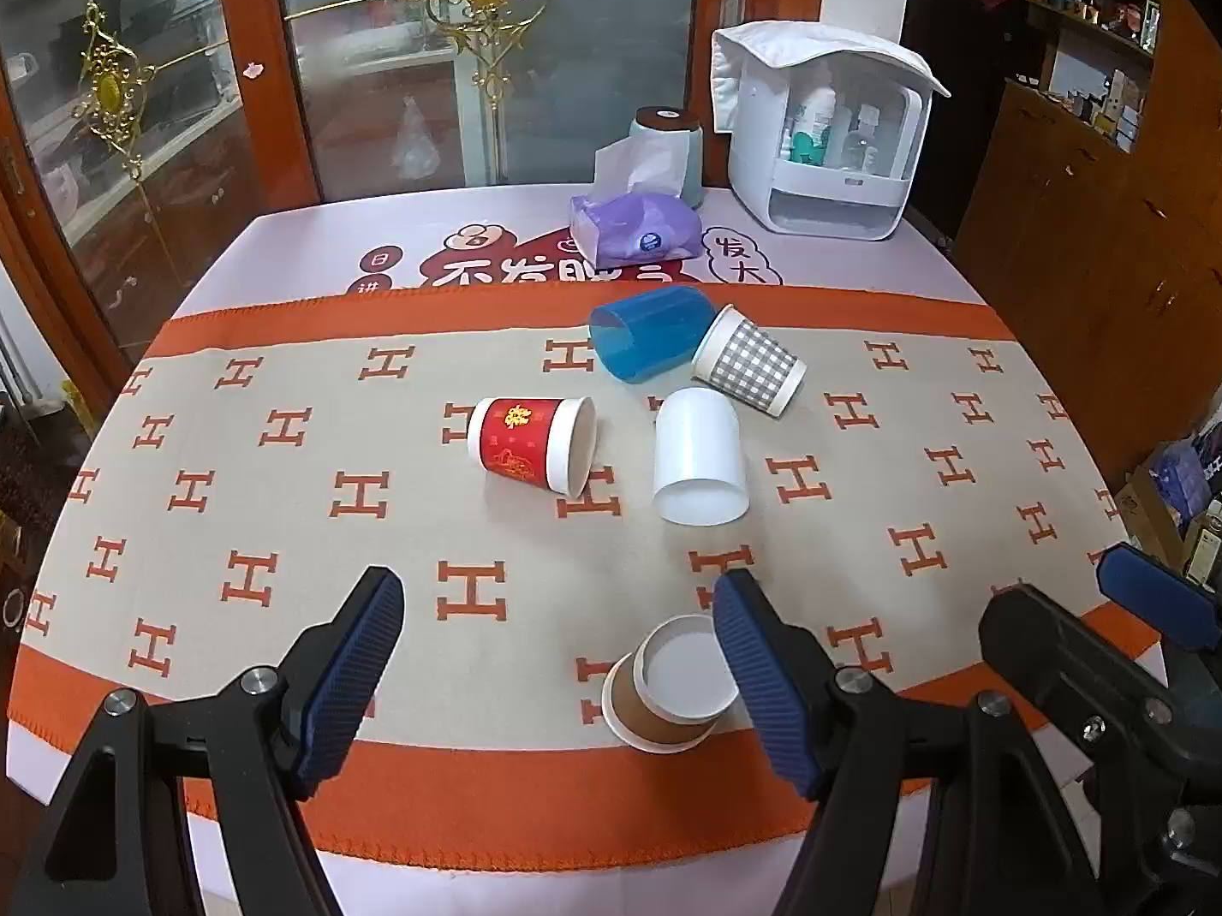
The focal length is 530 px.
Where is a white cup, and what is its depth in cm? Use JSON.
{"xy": [699, 456], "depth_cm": 34.9}
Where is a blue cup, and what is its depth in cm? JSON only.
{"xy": [647, 336], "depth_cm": 44.4}
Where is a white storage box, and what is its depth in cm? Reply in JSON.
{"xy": [821, 141], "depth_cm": 57.2}
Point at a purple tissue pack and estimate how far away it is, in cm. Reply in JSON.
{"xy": [634, 227], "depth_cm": 57.2}
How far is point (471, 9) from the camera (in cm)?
56.9
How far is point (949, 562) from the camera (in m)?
0.34
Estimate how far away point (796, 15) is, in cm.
55.1
